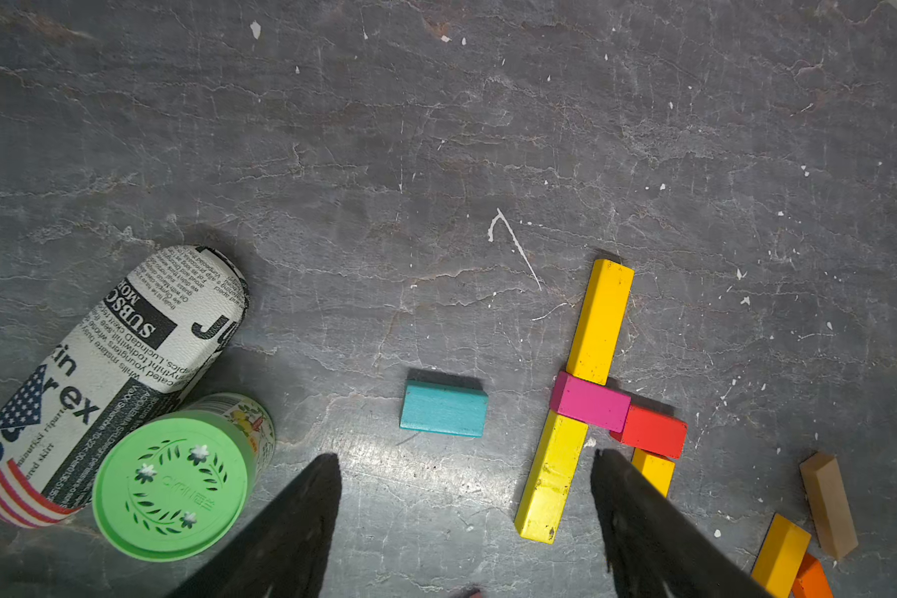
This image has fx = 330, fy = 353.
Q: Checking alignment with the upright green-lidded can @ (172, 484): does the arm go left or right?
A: Left
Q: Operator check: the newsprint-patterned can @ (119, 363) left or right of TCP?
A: Left
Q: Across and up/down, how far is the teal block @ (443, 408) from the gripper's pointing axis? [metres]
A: 0.016 m to the left, 0.090 m down
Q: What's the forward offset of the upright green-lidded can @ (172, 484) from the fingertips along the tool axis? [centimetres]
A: 4.7 cm
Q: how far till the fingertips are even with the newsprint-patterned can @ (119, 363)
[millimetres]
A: 77 mm
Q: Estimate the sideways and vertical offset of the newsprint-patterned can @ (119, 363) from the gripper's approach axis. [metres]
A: 0.183 m to the left, 0.025 m down
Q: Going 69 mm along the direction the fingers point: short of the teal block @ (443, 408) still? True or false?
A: True
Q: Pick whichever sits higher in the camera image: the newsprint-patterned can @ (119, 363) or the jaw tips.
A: The newsprint-patterned can @ (119, 363)
